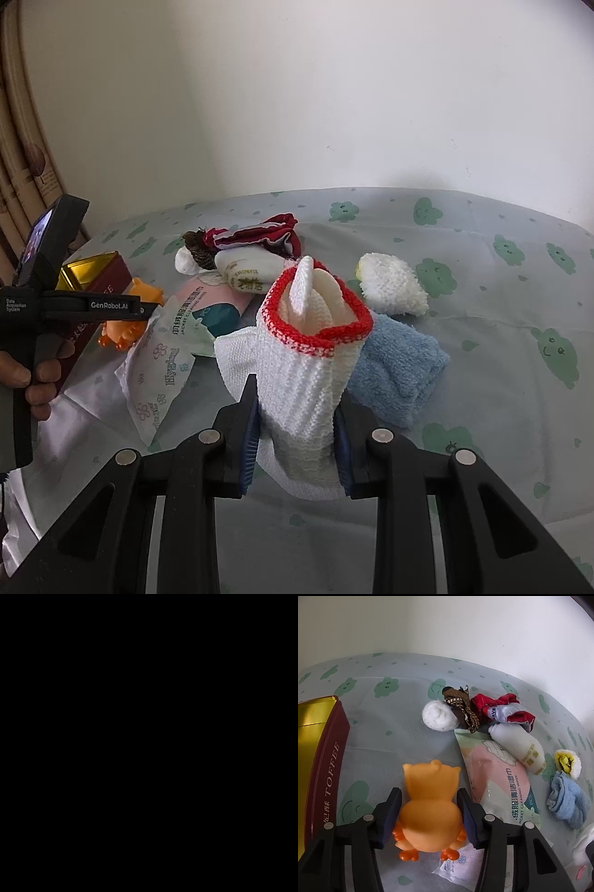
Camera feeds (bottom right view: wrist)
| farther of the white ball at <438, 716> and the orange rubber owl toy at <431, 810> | The white ball |
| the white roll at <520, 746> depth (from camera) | 13.1 centimeters |
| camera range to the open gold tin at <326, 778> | 10.6 centimeters |
